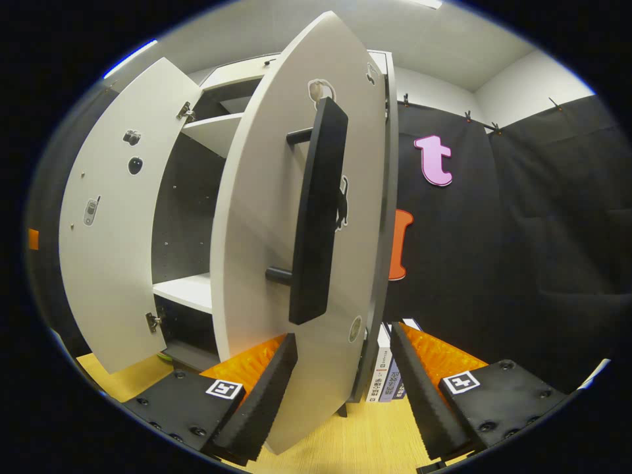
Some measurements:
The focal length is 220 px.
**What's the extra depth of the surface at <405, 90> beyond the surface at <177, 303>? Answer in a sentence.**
The surface at <405, 90> sits deeper in the scene than the surface at <177, 303>, by 445 mm.

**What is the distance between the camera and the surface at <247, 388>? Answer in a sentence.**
From the viewpoint of this photo, the surface at <247, 388> is 70 mm away.

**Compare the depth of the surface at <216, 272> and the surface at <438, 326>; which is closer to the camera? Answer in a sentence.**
In the depth comparison of the surface at <216, 272> and the surface at <438, 326>, the closer one is the surface at <216, 272>.

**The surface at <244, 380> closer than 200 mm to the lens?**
yes

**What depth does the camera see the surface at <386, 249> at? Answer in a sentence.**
Along the camera's viewing axis, the surface at <386, 249> is 314 mm out.

